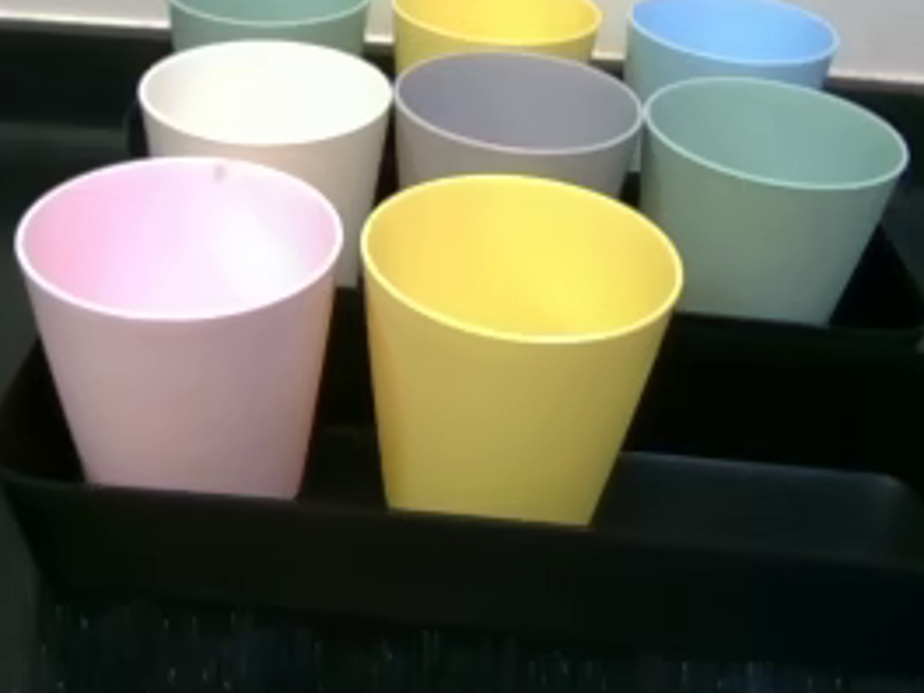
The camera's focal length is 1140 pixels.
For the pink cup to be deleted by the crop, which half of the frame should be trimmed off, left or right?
left
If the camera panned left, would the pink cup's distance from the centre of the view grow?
no
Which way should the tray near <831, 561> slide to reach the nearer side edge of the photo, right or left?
right
